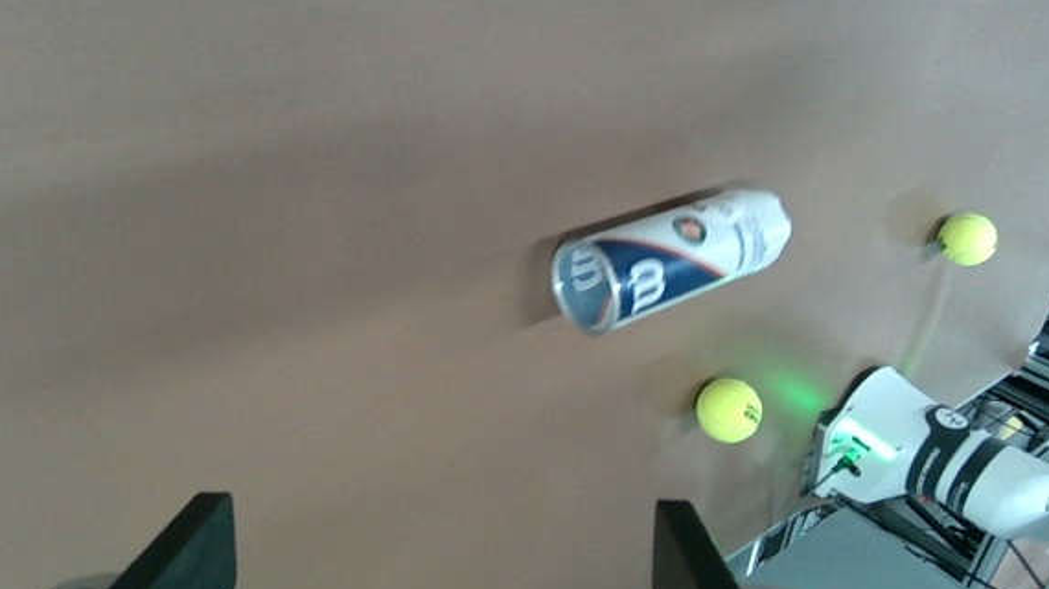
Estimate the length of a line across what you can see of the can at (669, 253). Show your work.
Actual size: about 7.4 cm
Opposite edges: (654, 212), (686, 299)
Size in the image = sqrt((686 - 654)^2 + (299 - 212)^2) = 93 px
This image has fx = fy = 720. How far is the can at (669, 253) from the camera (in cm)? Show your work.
Depth = focal length * actual size / size in the image = 720 * 7.4 / 93 = 57.3 cm
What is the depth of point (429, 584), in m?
0.644
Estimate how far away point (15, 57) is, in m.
0.320
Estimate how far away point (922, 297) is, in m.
1.027
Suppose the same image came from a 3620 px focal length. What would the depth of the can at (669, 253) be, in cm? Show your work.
Depth = focal length * actual size / size in the image = 3620 * 7.4 / 93 = 288.0 cm
